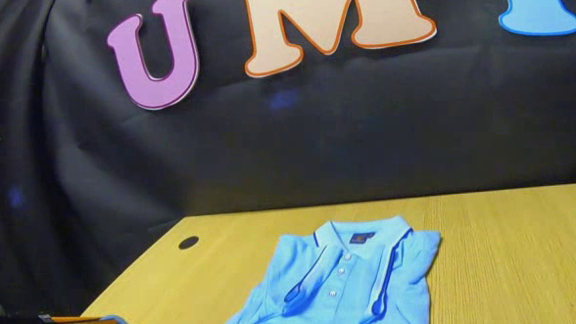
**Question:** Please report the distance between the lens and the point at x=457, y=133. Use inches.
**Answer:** 20.0 in

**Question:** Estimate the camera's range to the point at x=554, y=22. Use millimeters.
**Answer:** 364 mm

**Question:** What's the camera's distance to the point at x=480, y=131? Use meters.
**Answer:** 0.491 m

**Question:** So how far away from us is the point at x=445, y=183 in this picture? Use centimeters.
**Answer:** 55.1 cm

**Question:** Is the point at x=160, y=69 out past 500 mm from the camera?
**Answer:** Yes

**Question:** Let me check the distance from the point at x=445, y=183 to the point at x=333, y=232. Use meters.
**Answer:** 0.248 m

